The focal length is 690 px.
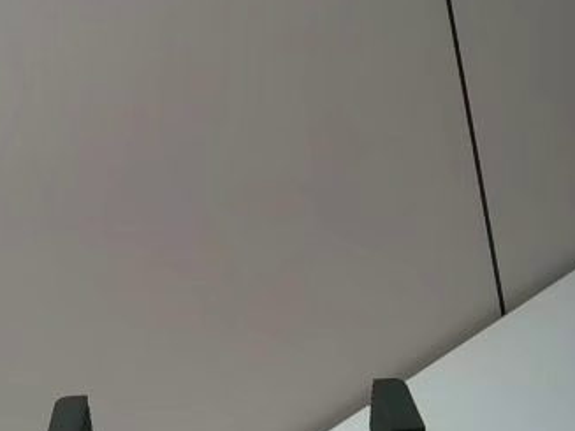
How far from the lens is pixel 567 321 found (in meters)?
0.47

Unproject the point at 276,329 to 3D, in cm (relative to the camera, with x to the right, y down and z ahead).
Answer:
(-0.8, 7.5, 46.3)

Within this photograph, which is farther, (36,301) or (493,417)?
(493,417)

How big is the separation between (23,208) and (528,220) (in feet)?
1.33

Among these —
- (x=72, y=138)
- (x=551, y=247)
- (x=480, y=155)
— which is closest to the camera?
(x=72, y=138)

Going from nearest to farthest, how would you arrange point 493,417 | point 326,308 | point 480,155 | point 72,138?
point 72,138 < point 493,417 < point 326,308 < point 480,155

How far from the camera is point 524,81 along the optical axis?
21.93 inches

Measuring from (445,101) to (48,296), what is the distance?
0.31m

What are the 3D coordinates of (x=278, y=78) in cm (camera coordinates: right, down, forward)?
(-0.6, -8.5, 43.0)

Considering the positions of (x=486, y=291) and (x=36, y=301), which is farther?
(x=486, y=291)

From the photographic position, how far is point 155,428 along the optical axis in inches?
16.73

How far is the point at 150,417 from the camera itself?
0.42 meters

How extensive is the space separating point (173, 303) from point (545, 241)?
33.9cm

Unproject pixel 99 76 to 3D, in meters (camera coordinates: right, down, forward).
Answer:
(-0.102, -0.076, 0.365)

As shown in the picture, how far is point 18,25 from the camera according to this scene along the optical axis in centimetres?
33.6

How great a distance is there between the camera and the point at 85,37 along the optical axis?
0.36m

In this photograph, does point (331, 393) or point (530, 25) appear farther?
point (530, 25)

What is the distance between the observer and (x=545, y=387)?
422 millimetres

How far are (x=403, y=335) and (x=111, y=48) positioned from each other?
30.2 centimetres

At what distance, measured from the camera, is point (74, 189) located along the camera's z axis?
1.210ft

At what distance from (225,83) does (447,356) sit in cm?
21.8

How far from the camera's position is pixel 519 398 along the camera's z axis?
41.6 centimetres

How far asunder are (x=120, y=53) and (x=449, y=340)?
33.9 cm
